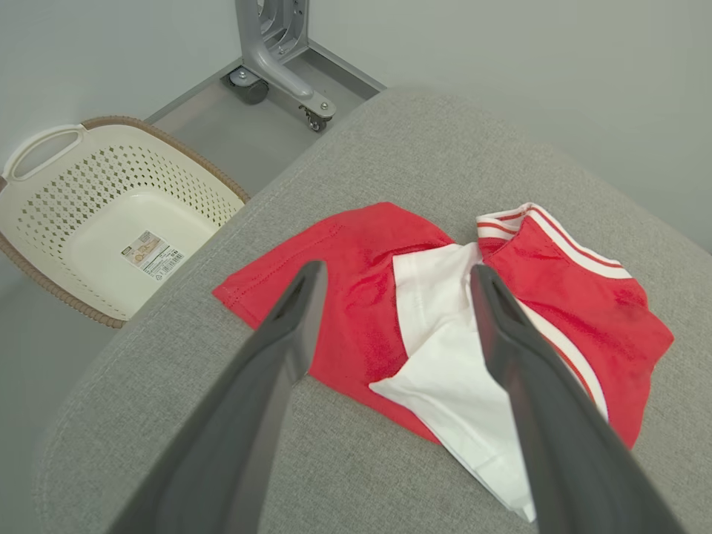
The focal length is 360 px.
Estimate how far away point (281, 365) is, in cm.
7.2
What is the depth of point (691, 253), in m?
0.349
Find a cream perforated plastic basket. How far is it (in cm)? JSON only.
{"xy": [46, 223], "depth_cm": 47.6}
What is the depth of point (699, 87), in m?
0.480
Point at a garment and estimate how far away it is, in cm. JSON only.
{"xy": [573, 297], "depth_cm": 22.6}
